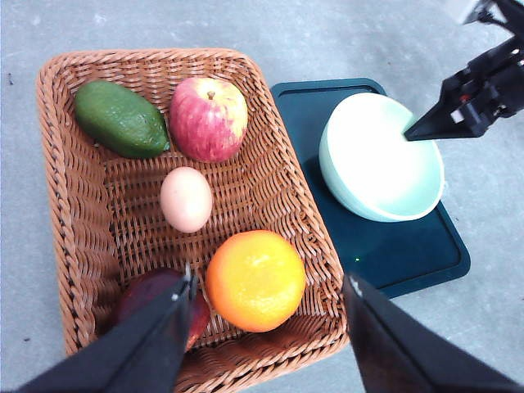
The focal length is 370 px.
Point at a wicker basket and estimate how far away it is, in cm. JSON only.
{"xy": [57, 205], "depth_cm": 26.4}
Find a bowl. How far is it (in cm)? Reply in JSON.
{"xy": [381, 155], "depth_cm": 43.1}
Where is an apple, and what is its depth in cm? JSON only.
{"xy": [207, 119], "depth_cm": 31.3}
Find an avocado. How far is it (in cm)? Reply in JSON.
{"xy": [120, 119], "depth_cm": 31.0}
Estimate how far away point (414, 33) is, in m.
0.585
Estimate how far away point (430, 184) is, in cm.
38.0
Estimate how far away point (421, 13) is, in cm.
61.7
